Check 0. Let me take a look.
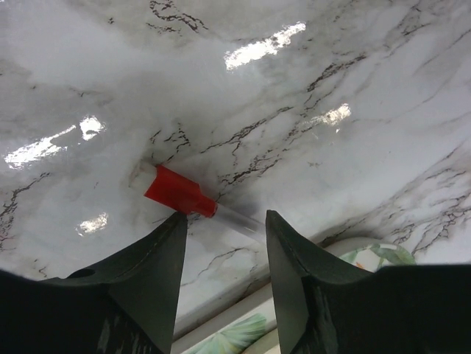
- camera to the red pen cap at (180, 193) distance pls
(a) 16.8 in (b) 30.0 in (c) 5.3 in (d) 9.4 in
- c
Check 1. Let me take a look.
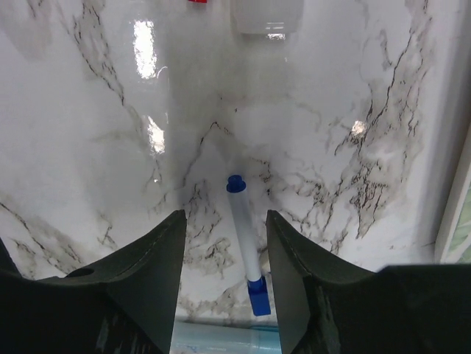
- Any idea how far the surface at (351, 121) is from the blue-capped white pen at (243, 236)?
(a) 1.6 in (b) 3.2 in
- b
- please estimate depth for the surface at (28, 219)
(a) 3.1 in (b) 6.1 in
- b
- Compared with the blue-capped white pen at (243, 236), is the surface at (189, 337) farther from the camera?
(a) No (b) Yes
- b
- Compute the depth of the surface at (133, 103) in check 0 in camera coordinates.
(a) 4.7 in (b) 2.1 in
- a
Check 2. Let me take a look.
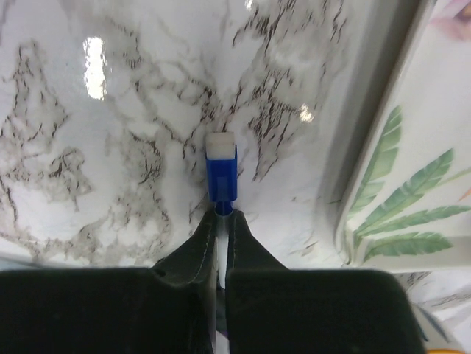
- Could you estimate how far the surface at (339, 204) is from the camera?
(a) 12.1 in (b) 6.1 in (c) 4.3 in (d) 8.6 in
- b
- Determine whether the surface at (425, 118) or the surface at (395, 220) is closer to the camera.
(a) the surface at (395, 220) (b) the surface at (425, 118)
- b
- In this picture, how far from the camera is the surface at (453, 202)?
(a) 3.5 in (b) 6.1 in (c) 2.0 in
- b
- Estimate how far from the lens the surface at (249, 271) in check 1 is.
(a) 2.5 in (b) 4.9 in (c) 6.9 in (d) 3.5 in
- c
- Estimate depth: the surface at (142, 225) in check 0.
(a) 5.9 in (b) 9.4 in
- a
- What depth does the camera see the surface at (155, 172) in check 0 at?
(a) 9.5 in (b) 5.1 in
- b
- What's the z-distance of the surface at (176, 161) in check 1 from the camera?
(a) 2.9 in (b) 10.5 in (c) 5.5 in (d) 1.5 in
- c
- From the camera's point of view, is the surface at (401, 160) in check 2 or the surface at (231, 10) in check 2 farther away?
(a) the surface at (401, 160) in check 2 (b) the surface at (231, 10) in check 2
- a
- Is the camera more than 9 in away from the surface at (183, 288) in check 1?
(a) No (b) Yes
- a
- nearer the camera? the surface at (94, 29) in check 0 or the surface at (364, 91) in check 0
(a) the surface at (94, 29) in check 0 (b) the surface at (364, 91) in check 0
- a
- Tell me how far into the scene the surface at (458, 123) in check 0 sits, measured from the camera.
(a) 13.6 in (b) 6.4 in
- b
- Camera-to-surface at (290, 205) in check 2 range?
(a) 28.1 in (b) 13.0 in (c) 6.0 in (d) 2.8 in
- c
